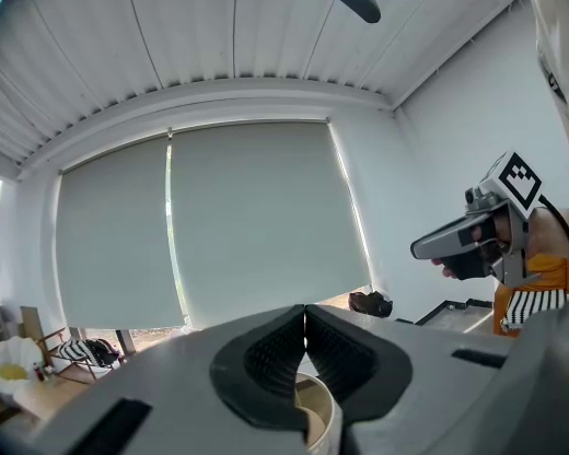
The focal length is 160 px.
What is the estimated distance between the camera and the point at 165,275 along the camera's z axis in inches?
49.92

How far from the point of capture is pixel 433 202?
155.0cm

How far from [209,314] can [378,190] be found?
1964 millimetres

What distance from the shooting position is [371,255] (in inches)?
60.01

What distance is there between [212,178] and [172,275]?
0.927 metres

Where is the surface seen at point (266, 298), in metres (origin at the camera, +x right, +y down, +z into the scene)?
(-0.163, 0.613, 1.380)

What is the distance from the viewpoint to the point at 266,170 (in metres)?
1.547

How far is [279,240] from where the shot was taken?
4.821 feet

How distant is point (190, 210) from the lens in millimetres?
1387

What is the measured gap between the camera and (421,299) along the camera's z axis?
4.591ft

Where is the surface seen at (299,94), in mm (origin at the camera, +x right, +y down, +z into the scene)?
(129, -1409, 1456)

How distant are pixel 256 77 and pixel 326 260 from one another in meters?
2.007

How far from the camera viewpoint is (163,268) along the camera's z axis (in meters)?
1.273

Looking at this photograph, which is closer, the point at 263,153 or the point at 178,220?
the point at 178,220

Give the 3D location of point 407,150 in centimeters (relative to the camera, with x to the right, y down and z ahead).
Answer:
(159.0, -101.6, 169.2)

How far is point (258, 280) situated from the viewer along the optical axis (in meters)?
1.392

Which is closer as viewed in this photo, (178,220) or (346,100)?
(178,220)

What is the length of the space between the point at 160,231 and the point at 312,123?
1948 millimetres

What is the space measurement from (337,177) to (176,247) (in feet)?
5.567

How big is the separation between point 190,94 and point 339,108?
62.48 inches

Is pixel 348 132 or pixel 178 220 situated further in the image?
pixel 348 132
